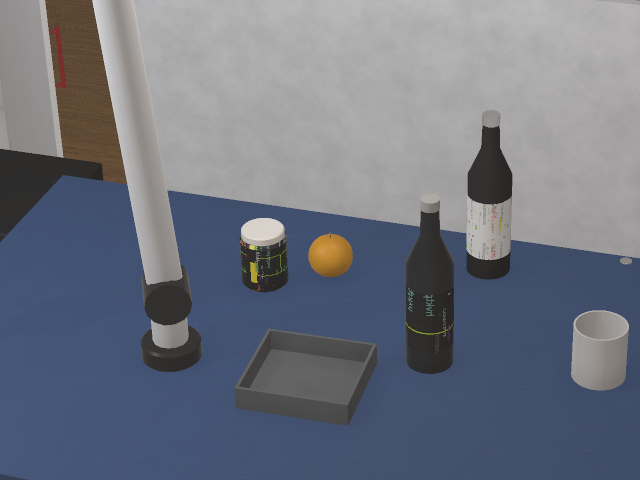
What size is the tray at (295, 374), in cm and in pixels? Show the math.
Real size: about 19.2 cm
Opposite edges: (246, 367), (366, 385)
Size in pixels = sqrt((366 - 246)^2 + (385 - 367)^2) = 121 px
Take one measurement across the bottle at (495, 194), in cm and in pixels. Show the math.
Real size: about 7.4 cm
Opposite edges: (467, 194), (511, 195)
Size in pixels = sqrt((511 - 467)^2 + (195 - 194)^2) = 44 px
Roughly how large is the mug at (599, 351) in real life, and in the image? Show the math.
Real size: about 12.6 cm
Opposite edges: (597, 389), (602, 310)
Size in pixels = sqrt((602 - 597)^2 + (389 - 310)^2) = 79 px
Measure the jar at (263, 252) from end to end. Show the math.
Real size: about 12.5 cm
Opposite edges: (262, 218), (265, 291)
Size in pixels = sqrt((265 - 262)^2 + (291 - 218)^2) = 73 px
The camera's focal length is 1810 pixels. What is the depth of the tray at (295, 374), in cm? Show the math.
Distance = focal length * real size / size in pixels = 1810 * 19.2 / 121 = 287.2 cm
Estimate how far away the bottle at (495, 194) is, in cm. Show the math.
Distance = focal length * real size / size in pixels = 1810 * 7.4 / 44 = 304.4 cm
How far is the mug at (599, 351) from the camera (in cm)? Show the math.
Distance = focal length * real size / size in pixels = 1810 * 12.6 / 79 = 288.7 cm
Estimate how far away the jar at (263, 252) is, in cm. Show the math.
Distance = focal length * real size / size in pixels = 1810 * 12.5 / 73 = 309.9 cm
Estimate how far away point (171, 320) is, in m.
2.878
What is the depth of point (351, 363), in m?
2.923
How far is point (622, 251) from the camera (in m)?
3.579
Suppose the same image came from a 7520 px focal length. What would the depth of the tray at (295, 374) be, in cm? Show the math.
Distance = focal length * real size / size in pixels = 7520 * 19.2 / 121 = 1193.3 cm
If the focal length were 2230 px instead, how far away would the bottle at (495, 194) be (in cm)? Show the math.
Distance = focal length * real size / size in pixels = 2230 * 7.4 / 44 = 375.0 cm
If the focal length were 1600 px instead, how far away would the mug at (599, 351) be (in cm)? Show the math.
Distance = focal length * real size / size in pixels = 1600 * 12.6 / 79 = 255.2 cm
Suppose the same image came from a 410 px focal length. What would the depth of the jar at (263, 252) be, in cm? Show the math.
Distance = focal length * real size / size in pixels = 410 * 12.5 / 73 = 70.2 cm
